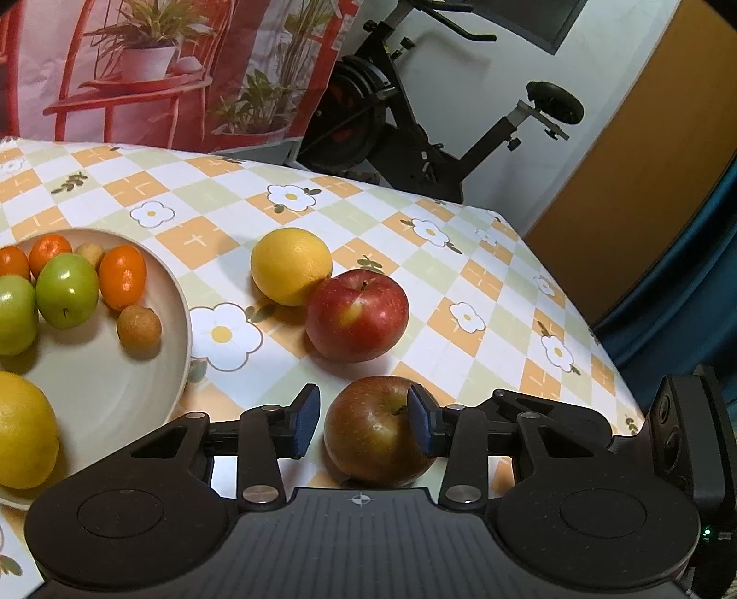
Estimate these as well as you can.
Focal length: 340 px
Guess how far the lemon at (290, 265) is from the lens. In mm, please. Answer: 223 millimetres.
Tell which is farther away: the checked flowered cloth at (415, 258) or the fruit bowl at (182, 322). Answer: The checked flowered cloth.
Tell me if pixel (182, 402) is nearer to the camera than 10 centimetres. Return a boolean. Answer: False
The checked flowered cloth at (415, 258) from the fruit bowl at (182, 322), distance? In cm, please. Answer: 25.7 centimetres.
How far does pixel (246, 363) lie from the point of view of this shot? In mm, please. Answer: 212 millimetres.
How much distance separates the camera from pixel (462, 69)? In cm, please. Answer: 111.0 centimetres.
